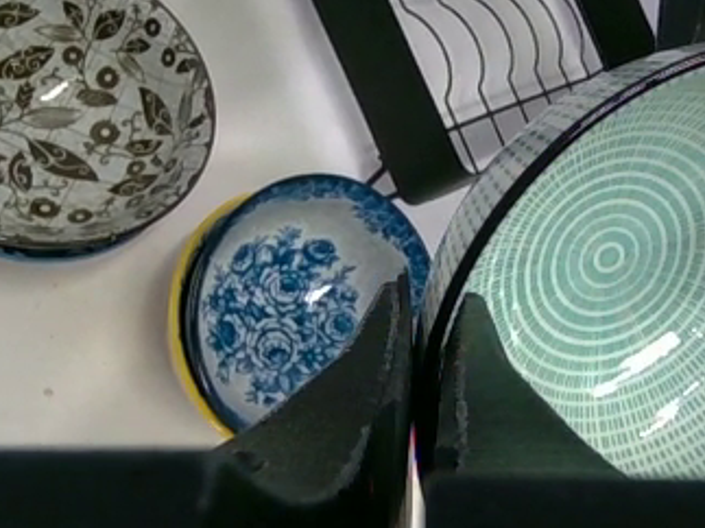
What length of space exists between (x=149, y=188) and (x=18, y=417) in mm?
101

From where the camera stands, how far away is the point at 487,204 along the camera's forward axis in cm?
11.9

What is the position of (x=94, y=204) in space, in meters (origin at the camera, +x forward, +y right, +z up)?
(0.349, -0.099, 0.024)

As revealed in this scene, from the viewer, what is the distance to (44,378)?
360 mm

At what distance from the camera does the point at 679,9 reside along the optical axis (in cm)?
19.3

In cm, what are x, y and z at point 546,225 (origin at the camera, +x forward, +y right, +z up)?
(14.9, 3.5, 0.7)

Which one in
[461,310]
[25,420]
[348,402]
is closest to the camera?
[348,402]

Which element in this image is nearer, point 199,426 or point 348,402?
point 348,402

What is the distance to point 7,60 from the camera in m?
0.351

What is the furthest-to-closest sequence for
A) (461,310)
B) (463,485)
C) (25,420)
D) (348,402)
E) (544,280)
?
(25,420) → (544,280) → (461,310) → (348,402) → (463,485)

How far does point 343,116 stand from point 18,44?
19.0 cm

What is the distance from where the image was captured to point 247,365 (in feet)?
1.285

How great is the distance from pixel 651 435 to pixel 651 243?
0.039m

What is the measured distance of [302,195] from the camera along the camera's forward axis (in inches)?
14.69

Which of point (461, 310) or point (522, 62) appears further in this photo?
point (522, 62)

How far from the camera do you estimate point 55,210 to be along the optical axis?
34.3 centimetres

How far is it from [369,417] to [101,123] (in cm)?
30.1

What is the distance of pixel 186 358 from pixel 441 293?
22.9 centimetres

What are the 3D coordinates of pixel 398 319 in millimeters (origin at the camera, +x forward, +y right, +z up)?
(125, 7, -8)

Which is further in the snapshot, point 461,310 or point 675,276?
point 675,276

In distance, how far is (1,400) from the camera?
348mm

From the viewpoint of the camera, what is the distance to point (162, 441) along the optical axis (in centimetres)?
38.3

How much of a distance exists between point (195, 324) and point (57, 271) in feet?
0.243
